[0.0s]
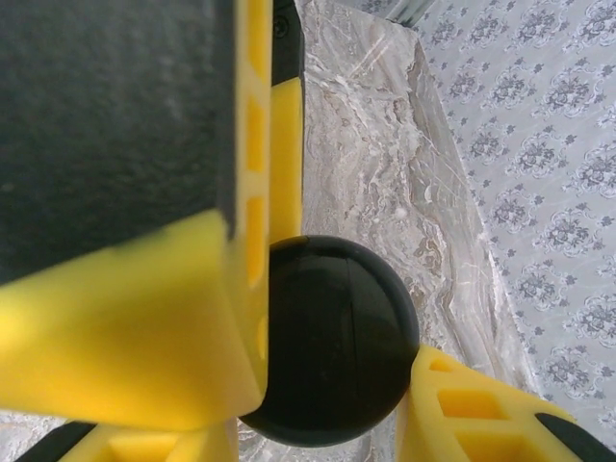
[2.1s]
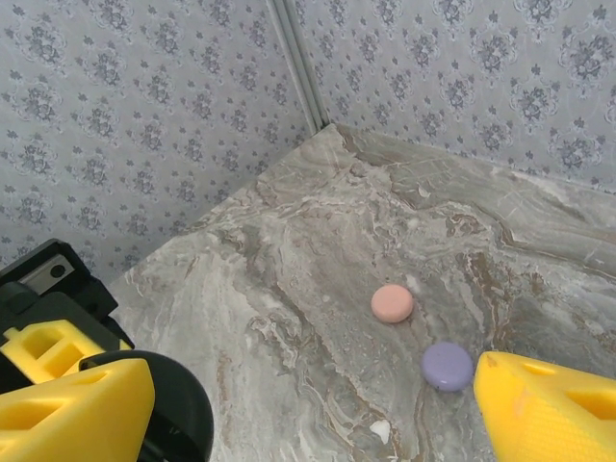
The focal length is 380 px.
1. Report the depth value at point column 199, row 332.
About 53.0 centimetres.
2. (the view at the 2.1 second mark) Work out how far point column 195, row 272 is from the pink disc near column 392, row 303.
About 34.1 centimetres.
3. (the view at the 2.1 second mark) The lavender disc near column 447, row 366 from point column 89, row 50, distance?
About 67.9 centimetres.
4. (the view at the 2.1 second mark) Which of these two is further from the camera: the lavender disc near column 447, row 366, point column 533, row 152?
Point column 533, row 152.
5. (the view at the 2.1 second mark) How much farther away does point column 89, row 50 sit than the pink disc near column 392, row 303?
About 14.7 centimetres.
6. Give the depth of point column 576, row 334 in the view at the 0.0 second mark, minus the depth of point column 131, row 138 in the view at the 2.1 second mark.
-18.8 centimetres.
